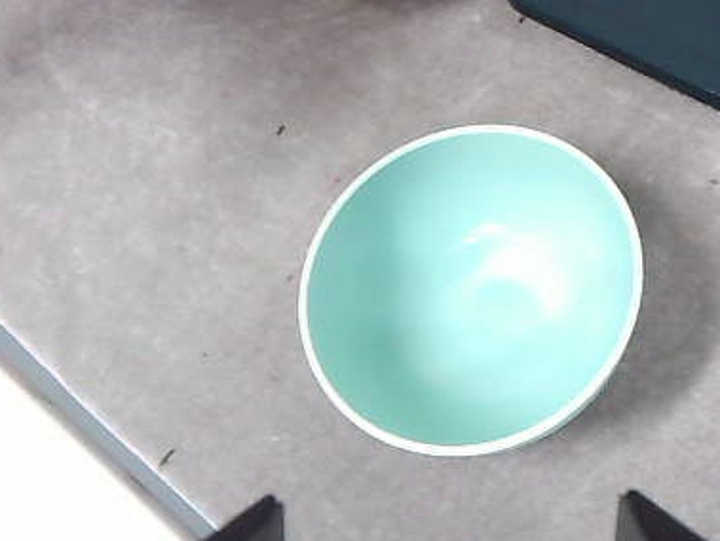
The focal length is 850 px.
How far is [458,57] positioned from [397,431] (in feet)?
0.620

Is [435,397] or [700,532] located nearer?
[700,532]

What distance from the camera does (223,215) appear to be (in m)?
0.407

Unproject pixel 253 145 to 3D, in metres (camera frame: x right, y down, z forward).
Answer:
(-0.050, -0.059, 0.417)

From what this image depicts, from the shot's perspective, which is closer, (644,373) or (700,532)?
(700,532)

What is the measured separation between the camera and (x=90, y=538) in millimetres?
368

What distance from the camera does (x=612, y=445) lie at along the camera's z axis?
30.2 cm

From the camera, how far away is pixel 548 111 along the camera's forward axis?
14.40 inches

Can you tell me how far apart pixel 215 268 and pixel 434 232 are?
113 millimetres

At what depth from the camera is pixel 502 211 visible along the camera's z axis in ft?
1.086

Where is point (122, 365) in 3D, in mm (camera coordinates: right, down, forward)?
(-105, 43, 394)

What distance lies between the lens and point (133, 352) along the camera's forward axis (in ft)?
1.296

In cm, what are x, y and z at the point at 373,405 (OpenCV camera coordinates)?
(0.5, 4.7, 29.6)

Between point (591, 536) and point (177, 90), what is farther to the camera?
point (177, 90)

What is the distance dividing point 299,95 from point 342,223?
123 millimetres

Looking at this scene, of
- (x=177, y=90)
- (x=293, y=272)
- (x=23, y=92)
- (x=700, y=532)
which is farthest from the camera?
(x=23, y=92)

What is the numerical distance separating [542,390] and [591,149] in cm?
10.8

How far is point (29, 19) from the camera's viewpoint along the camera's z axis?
0.510 metres

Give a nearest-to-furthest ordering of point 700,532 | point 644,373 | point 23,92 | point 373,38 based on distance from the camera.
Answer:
1. point 700,532
2. point 644,373
3. point 373,38
4. point 23,92

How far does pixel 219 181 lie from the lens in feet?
1.365

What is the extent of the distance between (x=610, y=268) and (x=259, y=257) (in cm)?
16.4

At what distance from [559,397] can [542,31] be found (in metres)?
0.173

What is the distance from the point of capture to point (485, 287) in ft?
1.128
